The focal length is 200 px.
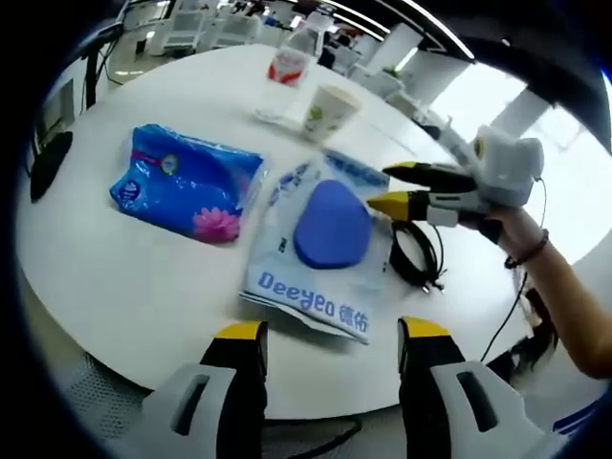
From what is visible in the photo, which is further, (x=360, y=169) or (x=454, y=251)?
(x=454, y=251)

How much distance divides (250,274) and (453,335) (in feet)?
0.917

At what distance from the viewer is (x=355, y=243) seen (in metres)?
0.192

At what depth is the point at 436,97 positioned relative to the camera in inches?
120.53

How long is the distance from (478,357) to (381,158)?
42.8 cm

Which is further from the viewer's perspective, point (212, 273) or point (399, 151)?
point (399, 151)

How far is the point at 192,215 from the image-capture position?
0.127 meters

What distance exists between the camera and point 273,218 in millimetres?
165

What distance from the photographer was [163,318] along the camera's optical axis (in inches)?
3.61

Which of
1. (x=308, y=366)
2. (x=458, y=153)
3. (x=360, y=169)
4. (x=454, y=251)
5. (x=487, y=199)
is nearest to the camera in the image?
(x=308, y=366)

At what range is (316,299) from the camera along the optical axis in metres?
0.136

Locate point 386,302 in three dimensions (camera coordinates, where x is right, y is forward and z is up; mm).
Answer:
(61, 192, -68)

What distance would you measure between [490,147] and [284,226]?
205mm

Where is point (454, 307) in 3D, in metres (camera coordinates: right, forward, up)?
(0.199, 0.256, -0.112)

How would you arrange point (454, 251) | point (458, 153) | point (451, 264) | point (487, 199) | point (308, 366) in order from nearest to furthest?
point (308, 366) < point (487, 199) < point (451, 264) < point (454, 251) < point (458, 153)

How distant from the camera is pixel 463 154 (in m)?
2.117

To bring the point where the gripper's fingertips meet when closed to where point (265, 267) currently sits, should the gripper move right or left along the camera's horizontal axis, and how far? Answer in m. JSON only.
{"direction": "left", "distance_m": 0.040}

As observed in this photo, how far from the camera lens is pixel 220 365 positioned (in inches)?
2.44

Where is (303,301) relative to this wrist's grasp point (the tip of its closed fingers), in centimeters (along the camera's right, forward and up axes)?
(-1.2, 0.4, 0.7)

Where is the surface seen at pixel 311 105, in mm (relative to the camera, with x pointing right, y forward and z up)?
(-21, 240, 180)

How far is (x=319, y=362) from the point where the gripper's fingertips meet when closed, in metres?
0.046

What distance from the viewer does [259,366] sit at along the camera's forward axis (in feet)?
0.249

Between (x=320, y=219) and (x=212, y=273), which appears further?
(x=320, y=219)

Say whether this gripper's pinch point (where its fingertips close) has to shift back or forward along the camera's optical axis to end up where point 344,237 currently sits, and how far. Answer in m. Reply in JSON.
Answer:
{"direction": "forward", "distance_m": 0.065}

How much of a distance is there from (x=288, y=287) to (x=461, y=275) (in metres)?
0.337

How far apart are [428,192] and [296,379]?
0.213 m

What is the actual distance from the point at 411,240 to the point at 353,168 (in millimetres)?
128
